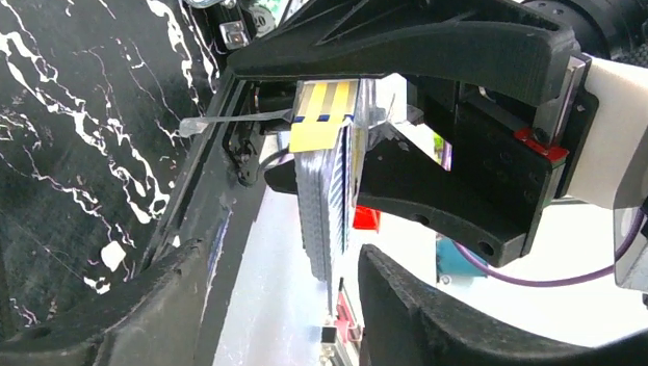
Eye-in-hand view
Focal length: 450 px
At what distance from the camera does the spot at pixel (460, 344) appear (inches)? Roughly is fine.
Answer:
3 inches
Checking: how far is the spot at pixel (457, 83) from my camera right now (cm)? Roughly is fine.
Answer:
19 centimetres
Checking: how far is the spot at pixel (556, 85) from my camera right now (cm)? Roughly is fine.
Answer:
14 centimetres
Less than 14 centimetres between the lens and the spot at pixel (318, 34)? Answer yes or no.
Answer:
no
